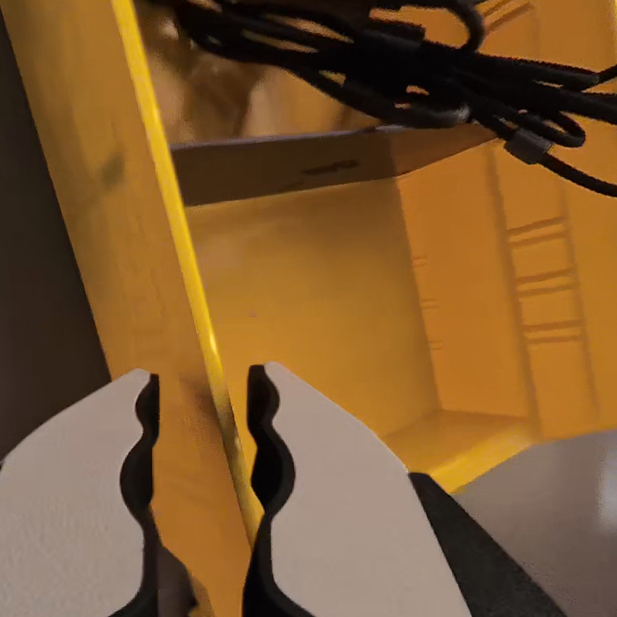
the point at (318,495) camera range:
3 inches.
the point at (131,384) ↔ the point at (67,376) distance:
4 inches.
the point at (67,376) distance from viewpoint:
8 inches.
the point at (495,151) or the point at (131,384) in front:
The point at (131,384).
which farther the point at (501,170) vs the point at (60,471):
The point at (501,170).
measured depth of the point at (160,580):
8 inches.
